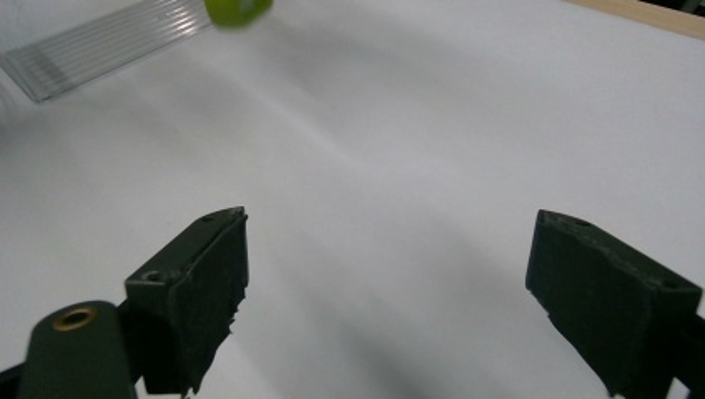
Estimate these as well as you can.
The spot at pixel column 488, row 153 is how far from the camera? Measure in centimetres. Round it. Roughly 21 cm.
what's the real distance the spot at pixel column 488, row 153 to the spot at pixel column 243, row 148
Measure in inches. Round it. Roughly 6 in.
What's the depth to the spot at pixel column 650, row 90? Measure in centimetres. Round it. Roughly 24 cm.
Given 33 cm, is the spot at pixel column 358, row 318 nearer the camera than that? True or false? True.
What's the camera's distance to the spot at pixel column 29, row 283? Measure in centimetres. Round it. Roughly 18 cm.
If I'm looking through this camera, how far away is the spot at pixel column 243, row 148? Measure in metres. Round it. Roughly 0.23 m.
